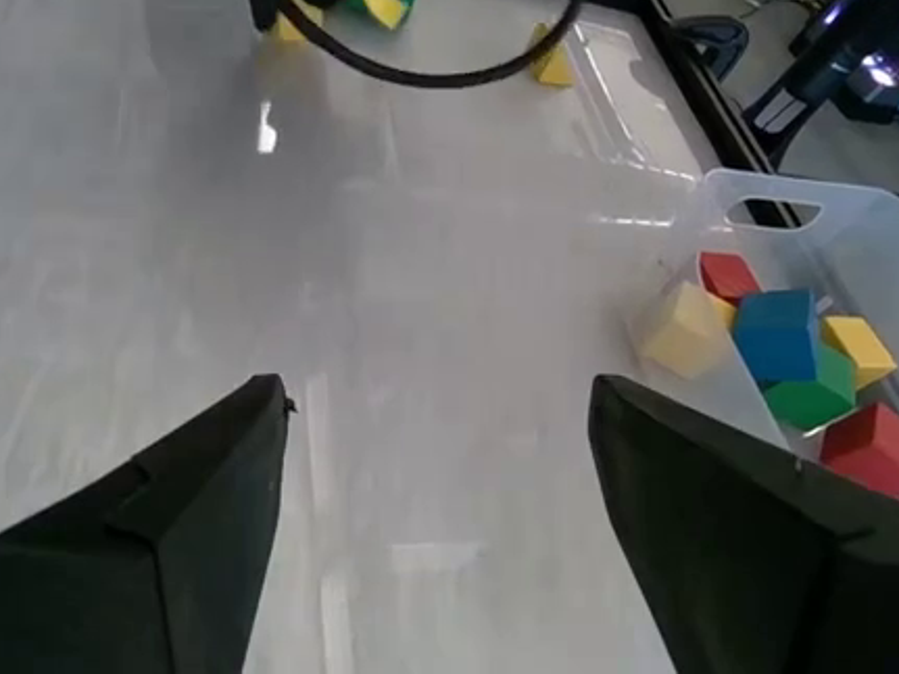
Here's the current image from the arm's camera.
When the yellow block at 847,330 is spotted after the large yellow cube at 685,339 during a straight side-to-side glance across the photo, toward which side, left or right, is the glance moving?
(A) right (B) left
A
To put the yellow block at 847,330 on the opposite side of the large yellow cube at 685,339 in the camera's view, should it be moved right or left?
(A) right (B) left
B
